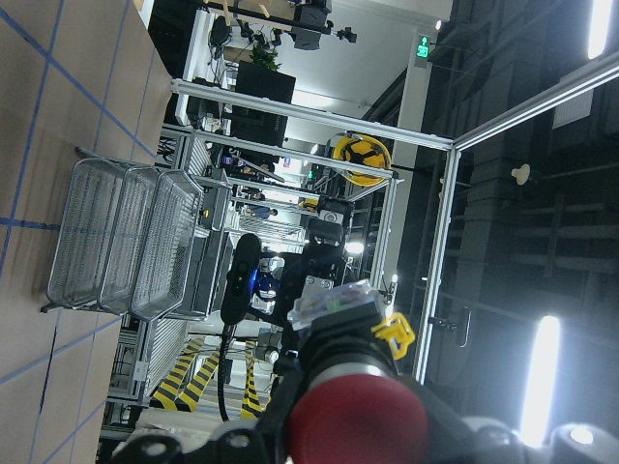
Let me know the depth of the surface at (44, 147). In centimetres, please. Round it.
Answer: 67 centimeters.
How far would I have to move to get from the surface at (81, 69) to the surface at (60, 66) in a straight line (centimetres)? Round it.
Answer: 8 centimeters.
depth of the surface at (56, 389)
In centimetres, please. Round it.
Answer: 90 centimeters.
Which has more distance from the camera: the surface at (81, 69) or the surface at (101, 325)?
Answer: The surface at (101, 325).
In this picture, how far from the camera is the surface at (362, 290) (centimetres)? Round it.
Answer: 18 centimeters.
